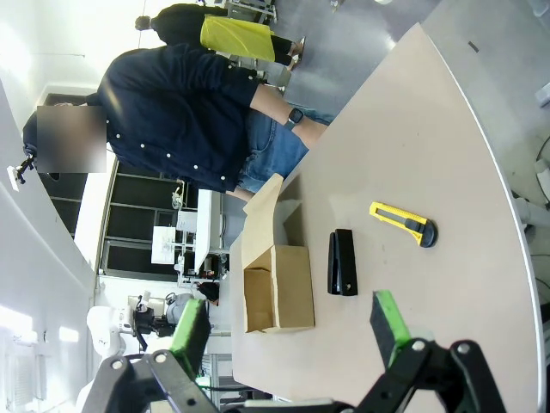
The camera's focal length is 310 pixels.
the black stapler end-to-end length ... 12 cm
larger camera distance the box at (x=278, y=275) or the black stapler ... The box
